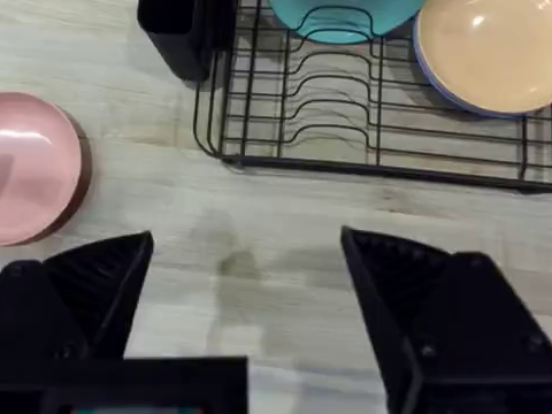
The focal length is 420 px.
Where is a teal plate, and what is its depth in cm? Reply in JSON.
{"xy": [338, 17], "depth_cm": 48.3}
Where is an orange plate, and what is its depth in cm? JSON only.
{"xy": [503, 51], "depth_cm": 46.5}
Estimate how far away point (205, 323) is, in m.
0.453
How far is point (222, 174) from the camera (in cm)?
48.1
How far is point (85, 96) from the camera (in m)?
0.502
